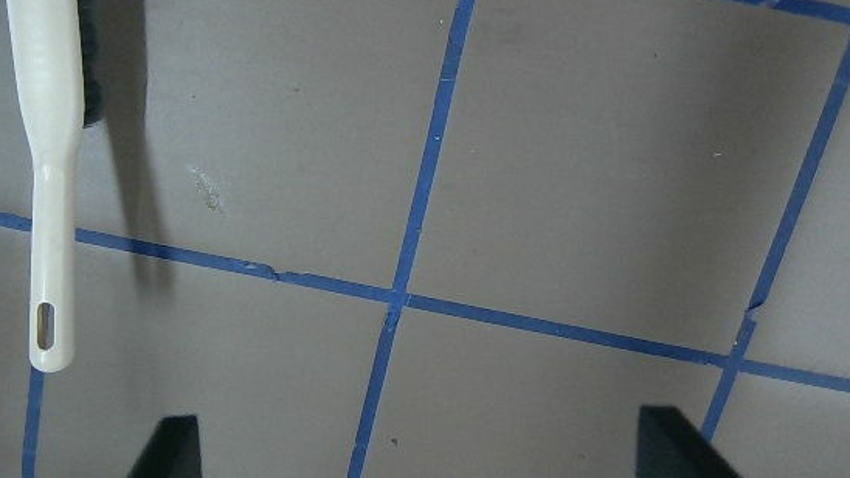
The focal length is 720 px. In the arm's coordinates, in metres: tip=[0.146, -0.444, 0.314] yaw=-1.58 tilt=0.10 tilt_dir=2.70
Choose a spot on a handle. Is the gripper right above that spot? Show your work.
Handle: at (51, 261)
Going straight down, the gripper lands at: (399, 158)
Offset right in the image ~ -0.210 m
Offset up in the image ~ -0.048 m
Image right, in the arm's axes = (cos(yaw), sin(yaw)) = (cos(-1.58), sin(-1.58)) = (-0.009, -1.000)
Image up, in the arm's axes = (-sin(yaw), cos(yaw)) = (1.000, -0.009)
Move = offset right * image right + offset up * image up = -0.210 * (-0.009, -1.000) + (-0.048) * (1.000, -0.009) = (-0.046, 0.210) m
Target = tip + move = (0.146, -0.444) + (-0.046, 0.210) = (0.100, -0.234) m
Length of the move = sqrt((-0.046)**2 + 0.210**2) = 0.215 m
Lined up (within 0.02 m)? 0.215 >= 0.02, so no
